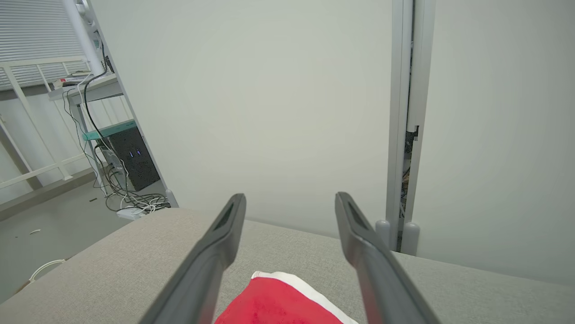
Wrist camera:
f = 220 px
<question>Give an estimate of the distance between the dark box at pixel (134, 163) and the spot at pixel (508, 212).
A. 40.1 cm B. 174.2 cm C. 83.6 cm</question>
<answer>B</answer>
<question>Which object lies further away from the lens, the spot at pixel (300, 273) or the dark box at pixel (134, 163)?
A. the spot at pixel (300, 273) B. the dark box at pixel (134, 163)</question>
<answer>B</answer>
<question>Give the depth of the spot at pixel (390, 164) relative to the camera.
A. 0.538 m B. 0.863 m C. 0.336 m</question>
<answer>A</answer>
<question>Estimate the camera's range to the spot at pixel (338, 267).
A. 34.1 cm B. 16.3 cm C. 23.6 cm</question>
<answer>A</answer>
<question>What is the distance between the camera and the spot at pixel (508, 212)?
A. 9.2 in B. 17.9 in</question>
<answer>B</answer>
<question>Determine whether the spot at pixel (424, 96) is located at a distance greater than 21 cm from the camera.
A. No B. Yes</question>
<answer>B</answer>
